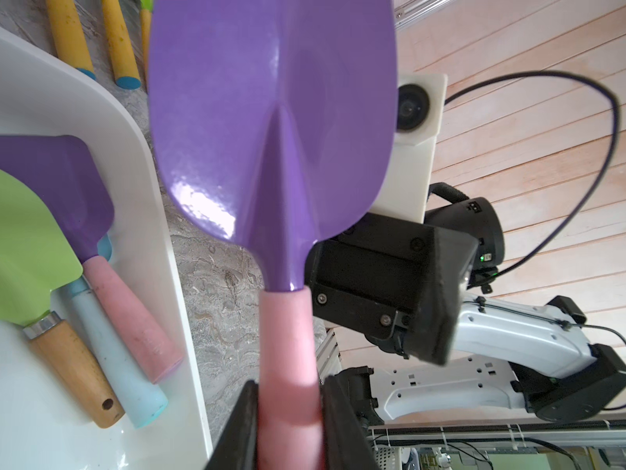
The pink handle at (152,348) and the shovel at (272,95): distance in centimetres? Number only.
18.6
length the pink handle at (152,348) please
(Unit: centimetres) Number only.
10.0
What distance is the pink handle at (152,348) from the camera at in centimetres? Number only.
18.9
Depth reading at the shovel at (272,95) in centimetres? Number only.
7.4
